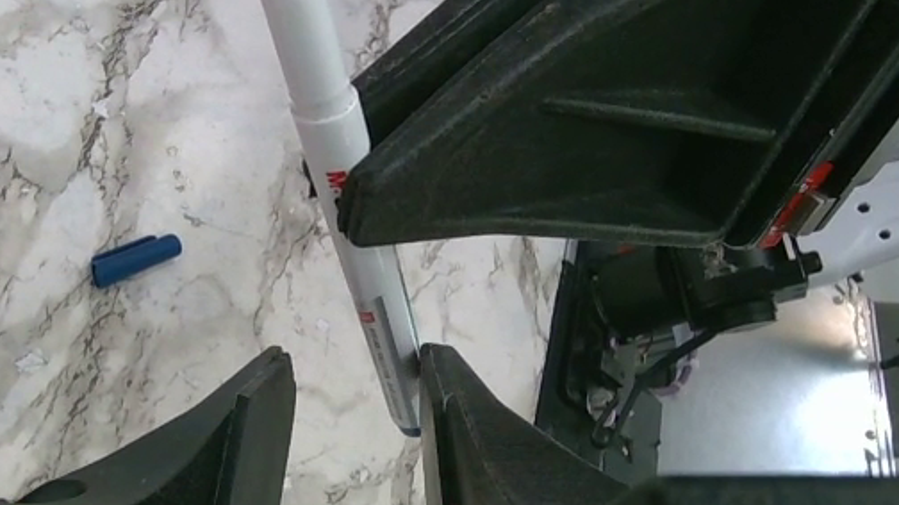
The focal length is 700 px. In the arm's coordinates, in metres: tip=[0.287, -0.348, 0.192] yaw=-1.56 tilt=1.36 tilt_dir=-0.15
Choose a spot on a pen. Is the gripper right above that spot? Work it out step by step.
Pen: pixel (323, 99)
Spot straight below the gripper: (354, 360)
Gap right in the image ~ -0.042 m
Gap up in the image ~ 0.015 m
Image right, in the arm's axes = (cos(yaw), sin(yaw)) = (cos(-1.56), sin(-1.56)) = (0.011, -1.000)
Image up, in the arm's axes = (-sin(yaw), cos(yaw)) = (1.000, 0.011)
Move = gap right * image right + gap up * image up = -0.042 * (0.011, -1.000) + 0.015 * (1.000, 0.011) = (0.015, 0.042) m
New position = tip + move = (0.287, -0.348) + (0.015, 0.042) = (0.302, -0.306) m
Length of the move = sqrt(0.015**2 + 0.042**2) = 0.045 m
Lined up (within 0.02 m)? 0.045 >= 0.02, so no
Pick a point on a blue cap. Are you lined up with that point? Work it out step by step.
Blue cap: pixel (129, 259)
Spot straight below the gripper: (354, 360)
Gap right in the image ~ -0.006 m
Gap up in the image ~ 0.085 m
Image right, in the arm's axes = (cos(yaw), sin(yaw)) = (cos(-1.56), sin(-1.56)) = (0.011, -1.000)
Image up, in the arm's axes = (-sin(yaw), cos(yaw)) = (1.000, 0.011)
Move = gap right * image right + gap up * image up = -0.006 * (0.011, -1.000) + 0.085 * (1.000, 0.011) = (0.085, 0.007) m
New position = tip + move = (0.287, -0.348) + (0.085, 0.007) = (0.372, -0.341) m
Length of the move = sqrt(0.085**2 + 0.007**2) = 0.085 m
Lined up (within 0.02 m)? 0.085 >= 0.02, so no
